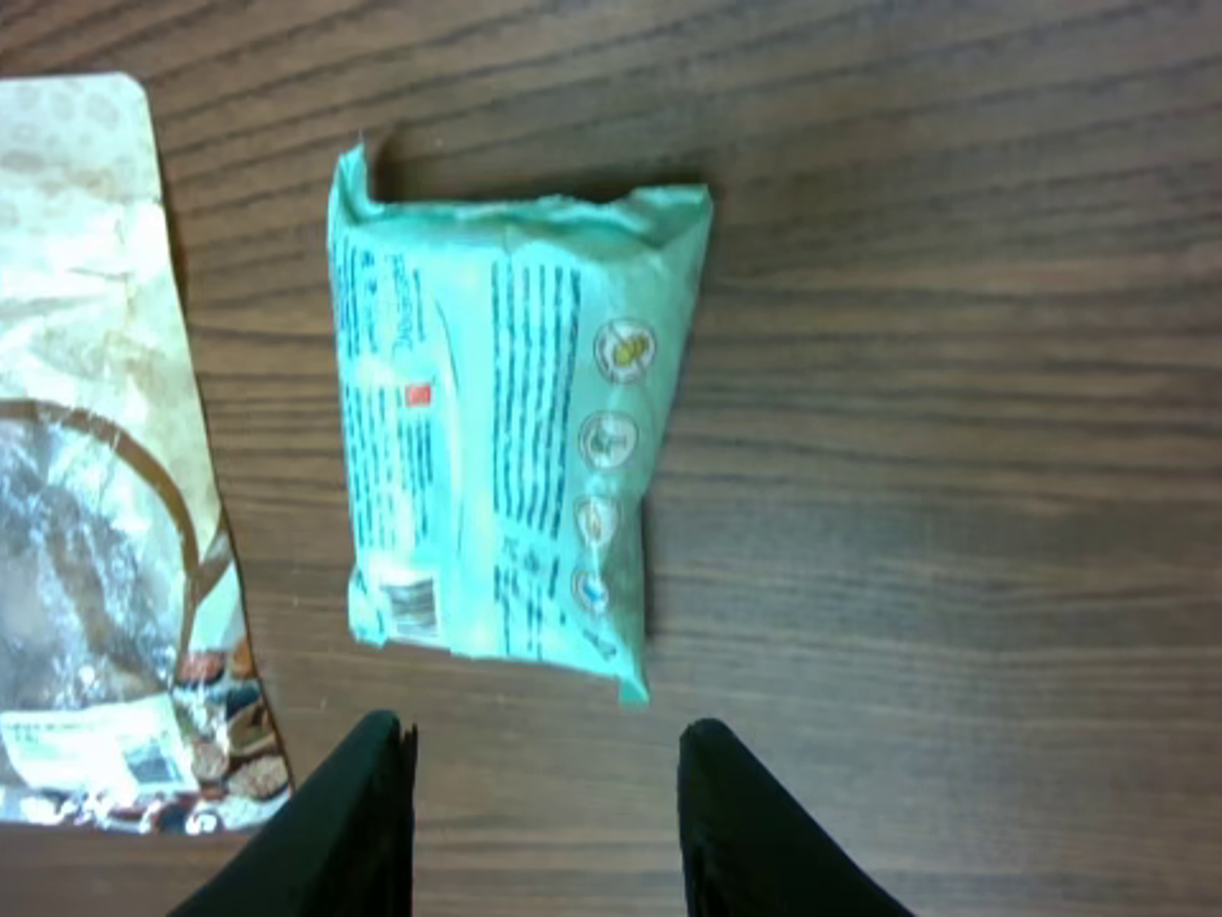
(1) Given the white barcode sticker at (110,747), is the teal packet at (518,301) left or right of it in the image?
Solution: Right
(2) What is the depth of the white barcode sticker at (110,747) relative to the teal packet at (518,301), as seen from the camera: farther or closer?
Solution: Farther
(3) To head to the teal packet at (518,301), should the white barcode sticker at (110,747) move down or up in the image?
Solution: Up
